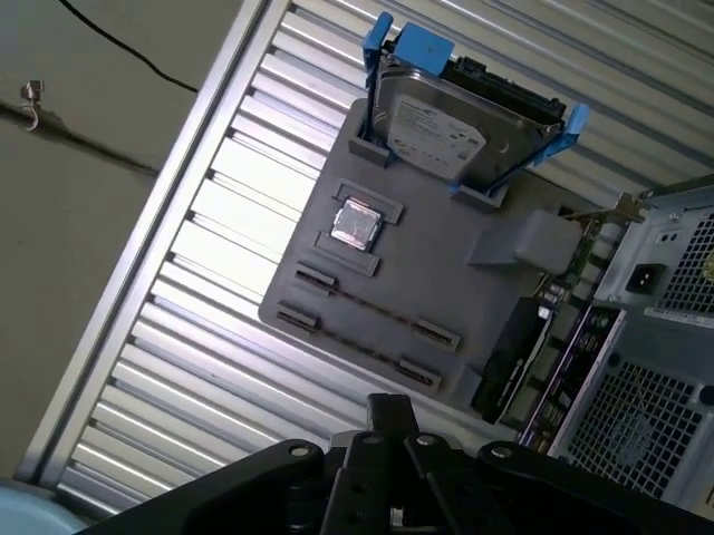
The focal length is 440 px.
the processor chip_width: 3.5 cm
